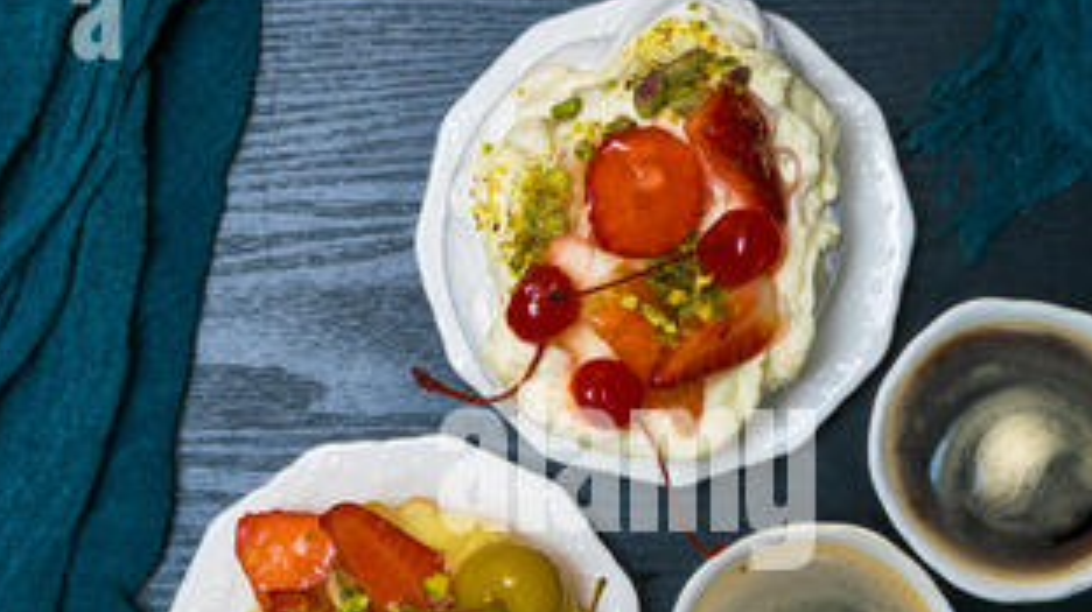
the fruit dessert with cream at [656, 236] est. width = 104 millimetres
depth reading for the fruit dessert with cream at [656, 236] = 465 millimetres
